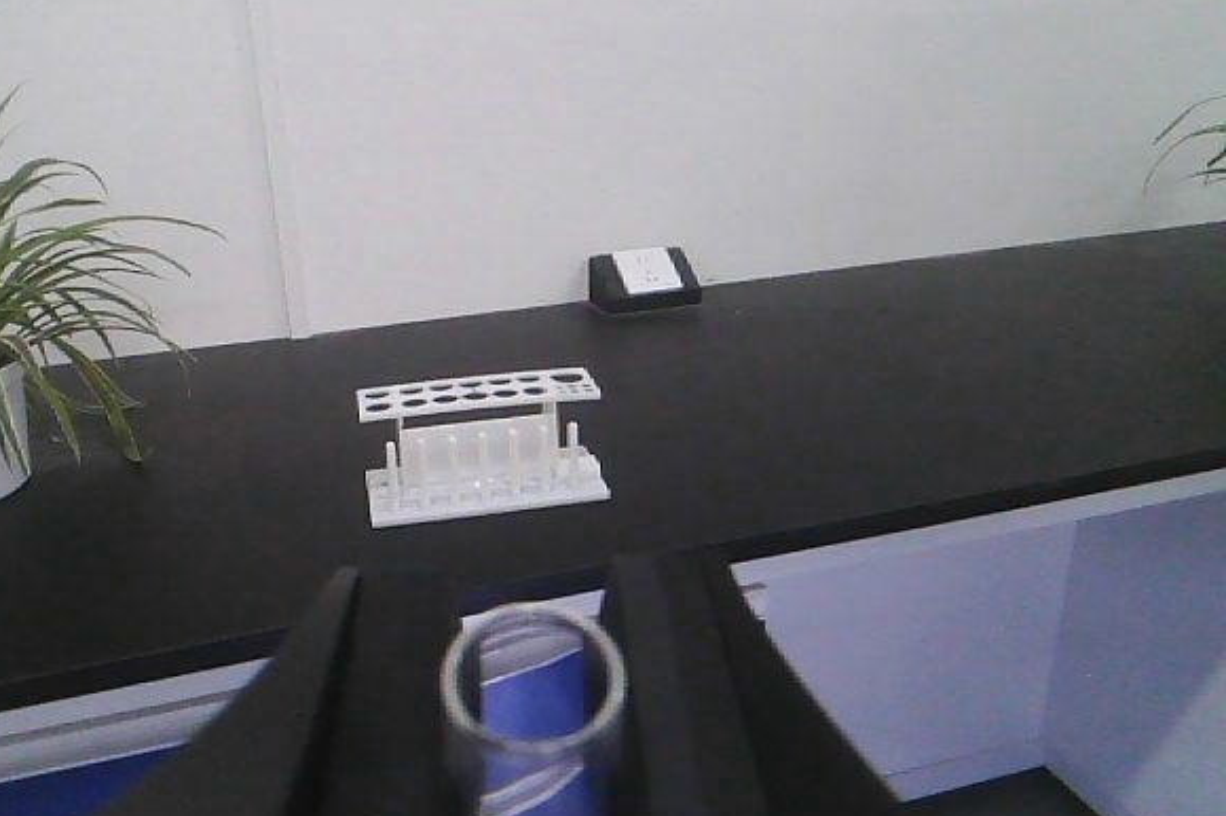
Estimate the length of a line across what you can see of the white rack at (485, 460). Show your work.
Real span ≈ 12.8 cm
Endpoints: (475, 376), (492, 513)
Span in the image = √((492 - 475)² + (513 - 376)²) = 138 px
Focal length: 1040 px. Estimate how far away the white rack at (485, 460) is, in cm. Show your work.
Depth = focal length · real span / span in the image = 1040 · 12.8 / 138 = 96.5 cm
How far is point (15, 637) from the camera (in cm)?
77.5
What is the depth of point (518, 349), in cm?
134.7
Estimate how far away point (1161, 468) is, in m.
0.979
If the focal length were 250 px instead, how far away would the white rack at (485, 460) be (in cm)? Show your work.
Depth = focal length · real span / span in the image = 250 · 12.8 / 138 = 23.2 cm
